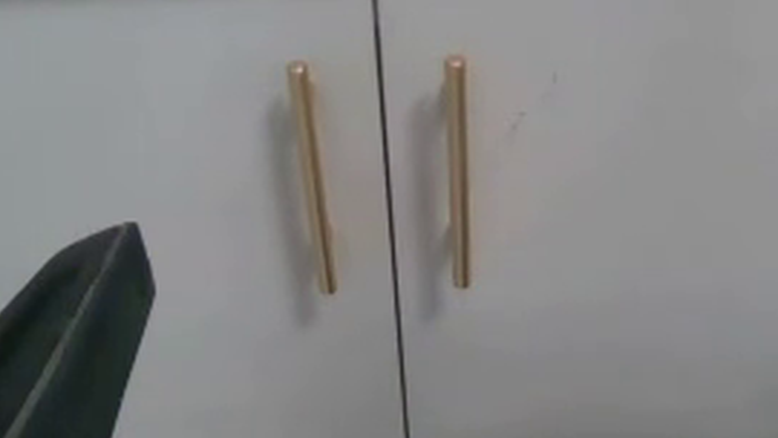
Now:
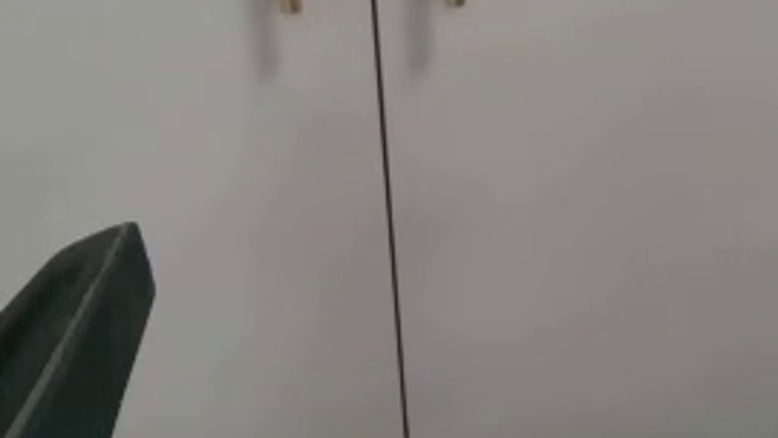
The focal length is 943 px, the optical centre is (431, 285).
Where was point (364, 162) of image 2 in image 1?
[384, 381]
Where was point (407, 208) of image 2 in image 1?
[420, 413]
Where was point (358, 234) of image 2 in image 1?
[378, 432]
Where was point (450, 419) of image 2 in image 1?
out of view
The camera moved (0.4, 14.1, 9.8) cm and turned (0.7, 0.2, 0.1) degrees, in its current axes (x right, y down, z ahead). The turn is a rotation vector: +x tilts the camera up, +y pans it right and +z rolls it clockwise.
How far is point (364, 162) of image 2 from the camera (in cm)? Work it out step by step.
In image 1: (384, 381)
Lens distortion: small
With the camera's turn undone = (384, 381) rotated by (-0.7, -0.2, -0.1) degrees = (381, 393)
Parallax in y = 393 − 162 = 231 px
Pixels from centre = 393 − 285 = 108 px
Depth = (focal length × move down − pixels from centre × move ahead) ÷ parallax = (943 × 14.1 − 108 × 9.8) ÷ 231 = (13296.3 − 1058.4) ÷ 231 = 12237.9 ÷ 231 = 53.0 cm
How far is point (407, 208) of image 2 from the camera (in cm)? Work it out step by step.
In image 1: (420, 413)
Lens distortion: small
With the camera's turn undone = (420, 413) rotated by (-0.7, -0.2, -0.1) degrees = (417, 425)
Parallax in y = 425 − 208 = 217 px
Pixels from centre = 425 − 285 = 140 px
Depth = (focal length × move down − pixels from centre × move ahead) ÷ parallax = (943 × 14.1 − 140 × 9.8) ÷ 217 = (13296.3 − 1372) ÷ 217 = 11924.3 ÷ 217 = 55.0 cm
